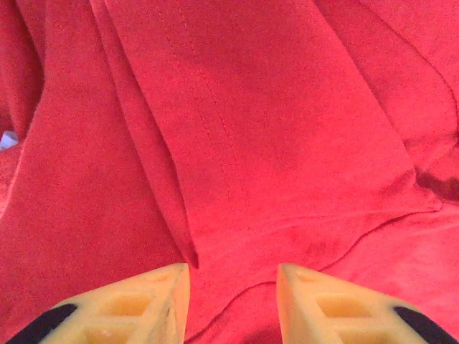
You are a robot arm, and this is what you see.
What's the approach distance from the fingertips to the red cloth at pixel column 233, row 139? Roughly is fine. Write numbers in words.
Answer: thirty-six millimetres
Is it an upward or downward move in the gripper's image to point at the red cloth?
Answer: up
